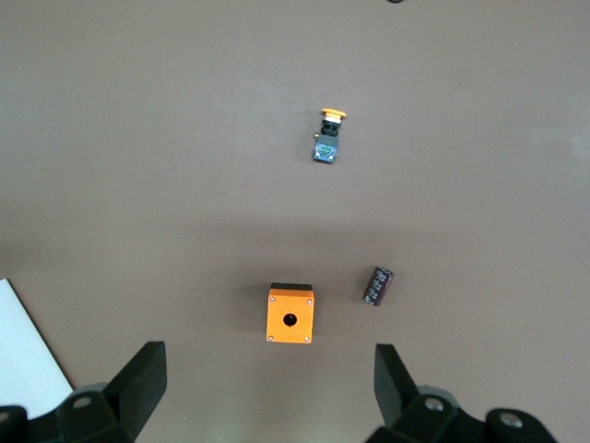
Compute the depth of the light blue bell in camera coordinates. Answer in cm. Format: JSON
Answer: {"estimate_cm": null}
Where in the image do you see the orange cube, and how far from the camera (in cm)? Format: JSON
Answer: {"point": [290, 315], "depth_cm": 57.3}
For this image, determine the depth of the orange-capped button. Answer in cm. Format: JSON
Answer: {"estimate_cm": 55.1}
